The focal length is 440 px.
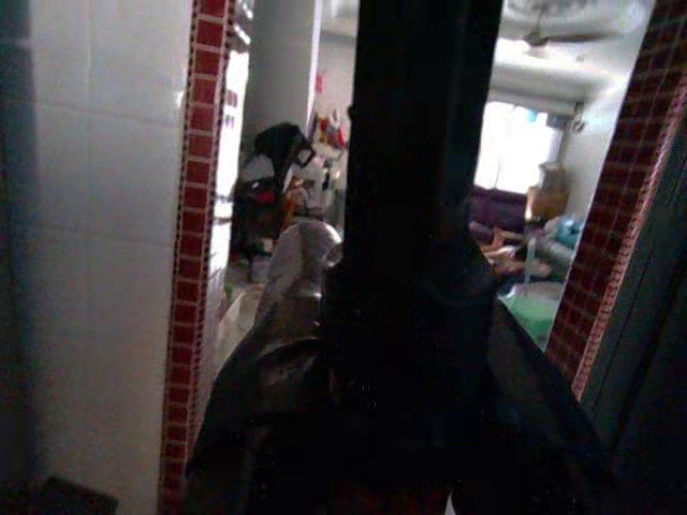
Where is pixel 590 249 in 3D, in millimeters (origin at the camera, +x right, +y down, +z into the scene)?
(566, -14, 1017)

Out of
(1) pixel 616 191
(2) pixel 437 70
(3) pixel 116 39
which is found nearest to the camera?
(2) pixel 437 70

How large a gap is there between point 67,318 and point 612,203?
3.913 feet

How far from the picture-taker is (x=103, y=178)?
80.5 centimetres

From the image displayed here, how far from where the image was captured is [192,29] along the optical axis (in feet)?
2.39

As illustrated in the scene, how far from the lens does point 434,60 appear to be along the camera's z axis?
0.07 meters

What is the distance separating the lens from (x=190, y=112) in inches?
30.15

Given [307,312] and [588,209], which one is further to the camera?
[588,209]

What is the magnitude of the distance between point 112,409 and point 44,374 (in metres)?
0.16

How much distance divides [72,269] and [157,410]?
34.0cm

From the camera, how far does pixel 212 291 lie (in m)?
0.91

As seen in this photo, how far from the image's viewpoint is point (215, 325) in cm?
100.8

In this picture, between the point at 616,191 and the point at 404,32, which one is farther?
the point at 616,191

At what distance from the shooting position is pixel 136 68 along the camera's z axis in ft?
2.46

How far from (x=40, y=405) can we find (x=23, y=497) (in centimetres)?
17.9

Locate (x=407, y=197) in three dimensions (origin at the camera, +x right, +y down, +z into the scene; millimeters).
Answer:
(9, -9, 70)

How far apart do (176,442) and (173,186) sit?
1.824 ft

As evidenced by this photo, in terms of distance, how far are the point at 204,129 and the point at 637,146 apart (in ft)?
2.93

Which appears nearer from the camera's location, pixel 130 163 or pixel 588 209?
pixel 130 163

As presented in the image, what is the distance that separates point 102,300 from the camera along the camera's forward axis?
0.87 metres

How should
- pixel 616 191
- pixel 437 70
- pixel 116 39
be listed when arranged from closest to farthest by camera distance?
pixel 437 70, pixel 116 39, pixel 616 191

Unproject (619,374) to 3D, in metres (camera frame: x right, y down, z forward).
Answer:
(0.588, 0.259, 0.941)

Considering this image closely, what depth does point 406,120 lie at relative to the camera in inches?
2.69
